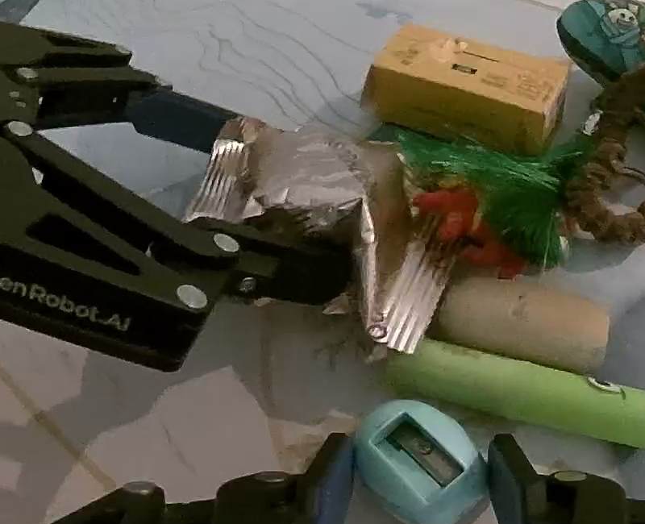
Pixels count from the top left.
Q: What's the camera depth reading for pixel (622, 122)?
A: approx. 19.1 centimetres
Q: Give me the depth of the green-and-red tinsel toy at (491, 202). Don't guess: give "not visible" if it isn't shown.
A: approx. 18.5 centimetres
